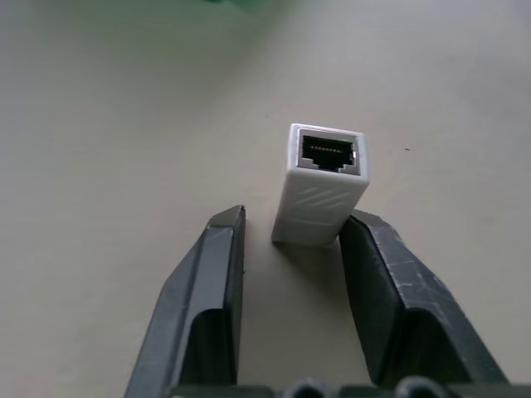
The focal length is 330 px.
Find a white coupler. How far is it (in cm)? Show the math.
Pixel: (322, 184)
Opposite edges: (286, 181), (361, 195)
Span in the image = sqrt((361 - 286)**2 + (195 - 181)**2) = 76 px
True span ~ 1.8 cm
Distance = focal length * true span / span in the image = 330 * 1.8 / 76 = 7.8 cm
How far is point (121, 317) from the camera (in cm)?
8.9
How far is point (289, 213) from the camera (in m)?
0.085
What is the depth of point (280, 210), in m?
0.085
